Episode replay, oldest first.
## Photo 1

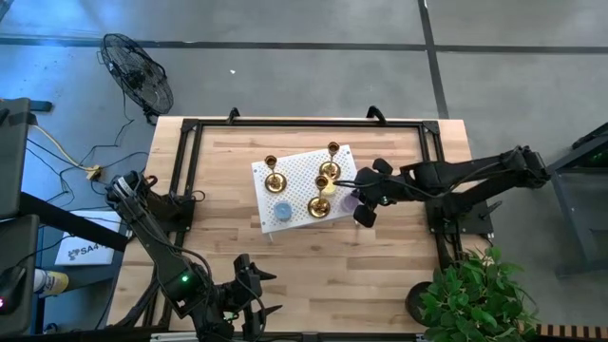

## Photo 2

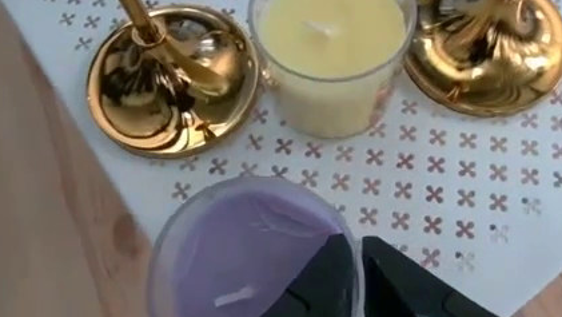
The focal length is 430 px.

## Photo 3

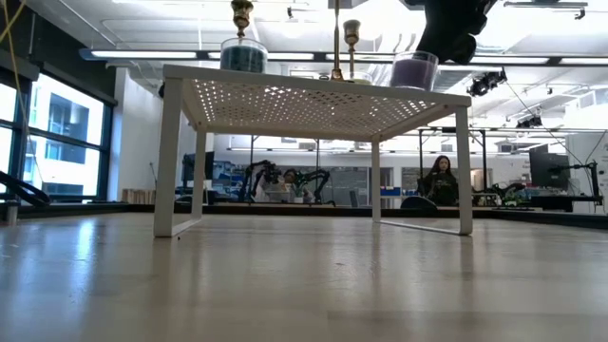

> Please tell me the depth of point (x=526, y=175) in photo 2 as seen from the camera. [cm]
14.7cm.
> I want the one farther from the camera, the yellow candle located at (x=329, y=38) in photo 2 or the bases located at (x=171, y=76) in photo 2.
The bases.
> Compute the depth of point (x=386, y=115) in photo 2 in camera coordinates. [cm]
16.1cm.
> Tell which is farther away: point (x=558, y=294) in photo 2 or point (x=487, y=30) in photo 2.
Point (x=558, y=294) in photo 2.
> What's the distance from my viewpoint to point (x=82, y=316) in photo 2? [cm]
30.2cm.
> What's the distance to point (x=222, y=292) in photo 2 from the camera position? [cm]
11.0cm.
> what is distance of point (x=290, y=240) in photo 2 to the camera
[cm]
11.3cm.
